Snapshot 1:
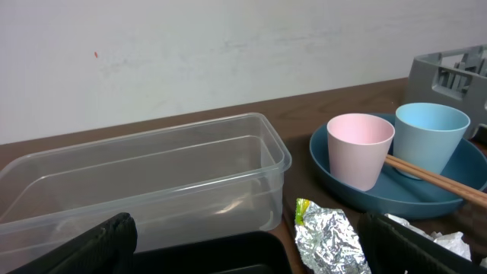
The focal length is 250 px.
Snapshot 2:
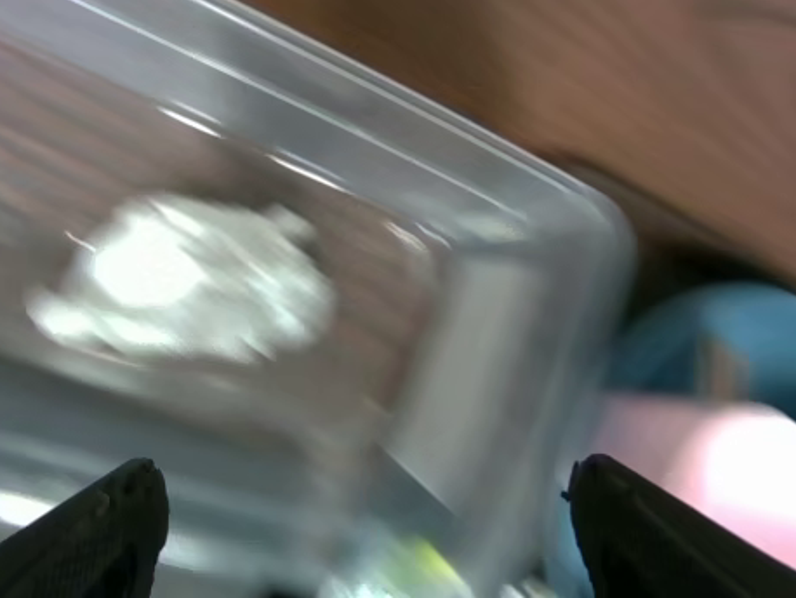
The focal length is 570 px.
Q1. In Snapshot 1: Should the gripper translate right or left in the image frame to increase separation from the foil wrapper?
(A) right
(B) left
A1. B

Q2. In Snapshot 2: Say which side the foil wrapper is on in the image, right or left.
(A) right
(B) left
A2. B

